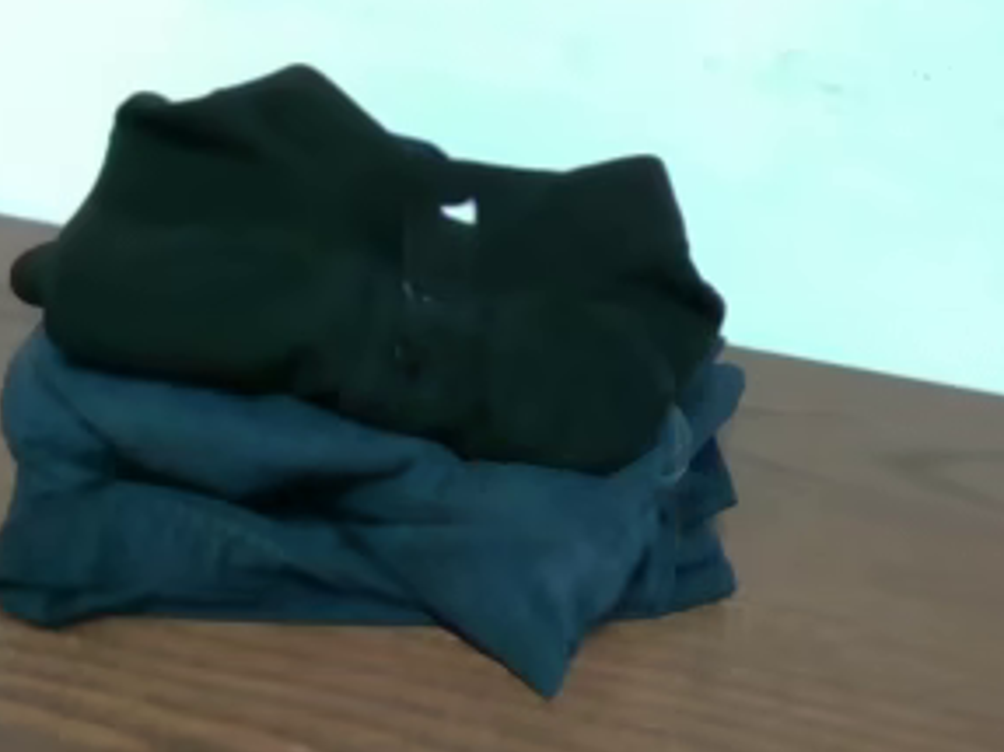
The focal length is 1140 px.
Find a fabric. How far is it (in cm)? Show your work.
Location: (211, 501)
Edge pixels: (12, 501), (714, 533)
Size in pixels = sqrt((714 - 12)^2 + (533 - 501)^2) = 703 px
Physical size: about 23.1 cm
Depth = focal length * physical size / size in pixels = 1140 * 23.1 / 703 = 37.5 cm
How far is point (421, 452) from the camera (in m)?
0.347
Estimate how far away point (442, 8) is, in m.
0.529
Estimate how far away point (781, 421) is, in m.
0.553
